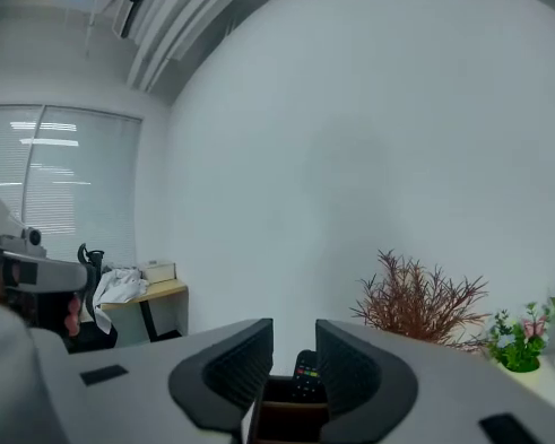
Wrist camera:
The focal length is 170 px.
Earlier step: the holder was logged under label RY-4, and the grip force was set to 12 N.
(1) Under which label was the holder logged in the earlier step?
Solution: The holder was logged under label RY-4.
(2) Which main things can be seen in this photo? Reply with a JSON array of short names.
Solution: ["gripper fingers", "remote control", "brown holder", "reddish-brown branching plant", "potted flowers", "white table", "wooden side table", "white box", "white cloth", "window with blinds", "white wall"]
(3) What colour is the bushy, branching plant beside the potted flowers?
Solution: Reddish brown
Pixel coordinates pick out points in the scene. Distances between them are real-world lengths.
(4) I want to know how far the point at x=274, y=125 is from the point at x=332, y=280. No need to be exact.
Solution: 56 cm.
(5) Who's closer to the camera, the point at x=149, y=257 or the black remote control at x=306, y=373?
Solution: The black remote control at x=306, y=373.
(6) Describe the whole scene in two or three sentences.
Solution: Two dark gripper fingers reach over a pale tabletop, with a remote control standing in a brown holder between them. A dry-looking branching plant and a small pot of flowers are on the right, in front of a plain white wall. On the left are a window with blinds and a small wooden table holding a box and a white cloth.
(7) I want to know how far the point at x=410, y=269 is from the black remote control at x=306, y=373. No need to be exact.
Solution: 28 cm.
(8) Give me the direct distance from the point at x=149, y=257 to the point at x=173, y=232. No need to be exact.
Solution: 53 cm.
